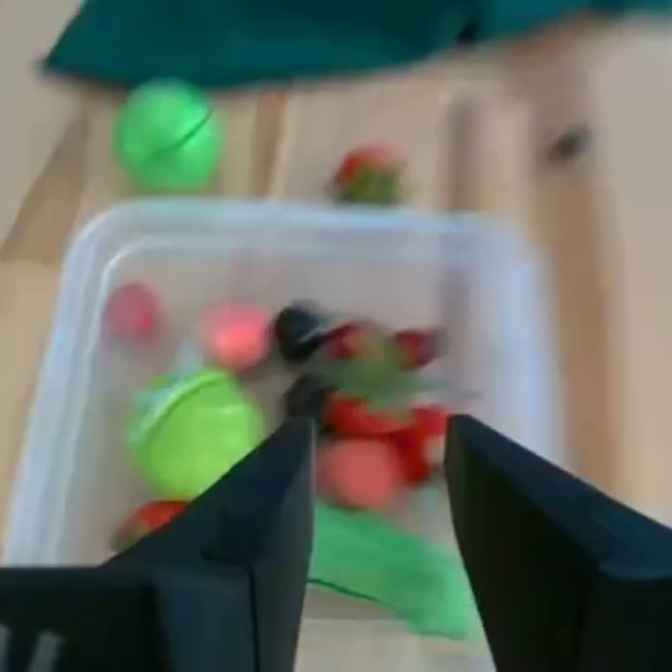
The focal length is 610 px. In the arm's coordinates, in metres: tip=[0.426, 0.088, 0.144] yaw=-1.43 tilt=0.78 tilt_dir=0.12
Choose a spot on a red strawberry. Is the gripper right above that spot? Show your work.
Red strawberry: pixel (417, 342)
Where the gripper would land: (352, 529)
Error right in the image: about 0.029 m
Error up in the image: about 0.079 m
Image right, in the arm's axes = (cos(yaw), sin(yaw)) = (cos(-1.43), sin(-1.43)) = (0.140, -0.990)
Image up, in the arm's axes = (-sin(yaw), cos(yaw)) = (0.990, 0.140)
Move = error right * image right + error up * image up = 0.029 * (0.140, -0.990) + 0.079 * (0.990, 0.140) = (0.082, -0.018) m
New position = tip + move = (0.426, 0.088) + (0.082, -0.018) = (0.508, 0.070) m
Distance to move = sqrt(0.082^2 + (-0.018)^2) = 0.084 m
Lined up (within 0.02 m)? 0.084 >= 0.02, so no
